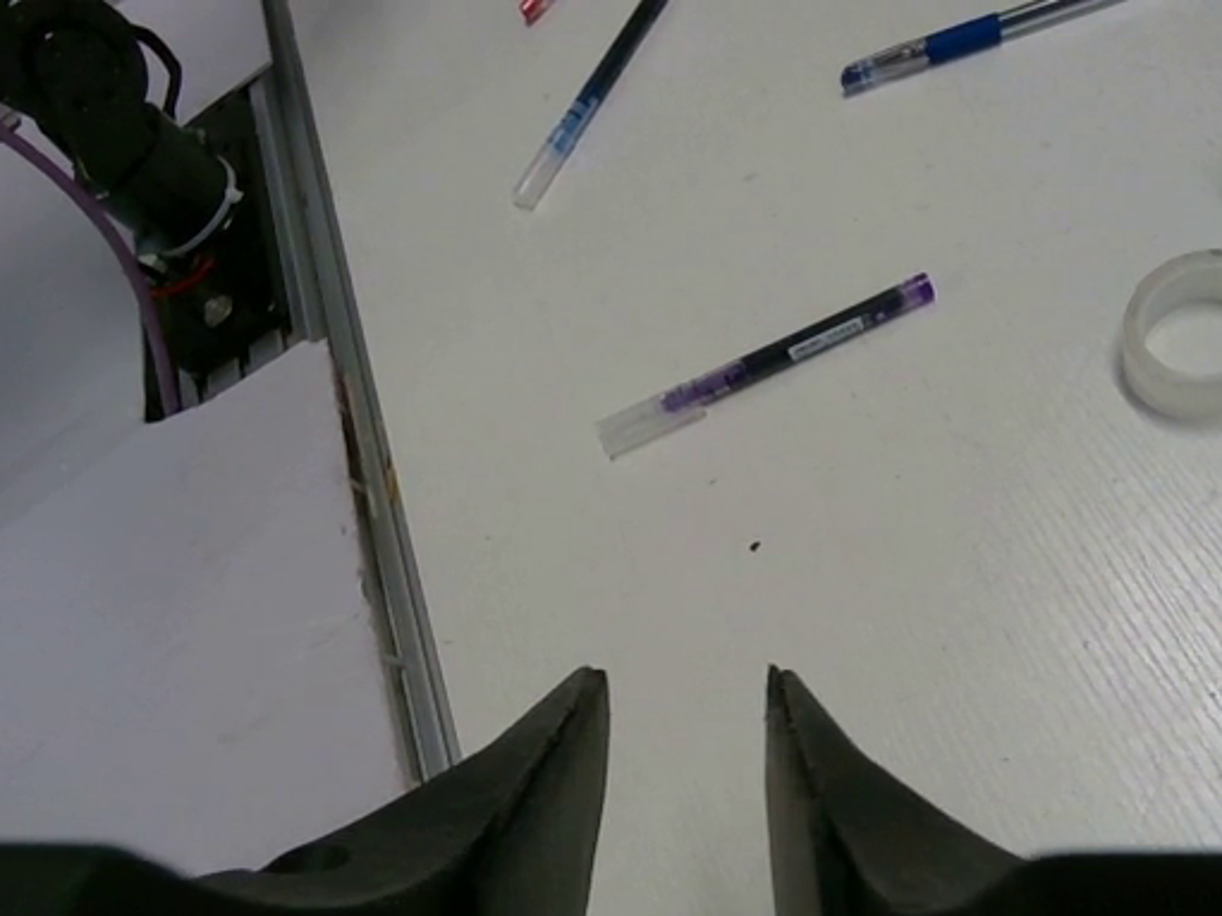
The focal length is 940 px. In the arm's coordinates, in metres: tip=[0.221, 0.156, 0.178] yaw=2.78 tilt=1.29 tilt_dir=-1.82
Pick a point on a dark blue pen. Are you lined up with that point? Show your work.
Dark blue pen: pixel (960, 41)
Where the gripper would land if it went straight down: (894, 826)
Error right in the image ≈ 0.047 m
Error up in the image ≈ 0.308 m
Image right, in the arm's axes = (cos(yaw), sin(yaw)) = (cos(2.78), sin(2.78)) = (-0.935, 0.354)
Image up, in the arm's axes = (-sin(yaw), cos(yaw)) = (-0.354, -0.935)
Move = error right × image right + error up × image up = 0.047 × (-0.935, 0.354) + 0.308 × (-0.354, -0.935) = (-0.153, -0.271) m
Target = tip + move = (0.221, 0.156) + (-0.153, -0.271) = (0.068, -0.115) m
Distance to move = √((-0.153)² + (-0.271)²) = 0.311 m
Lined up (within 0.02 m)? 0.311 ≥ 0.02, so no
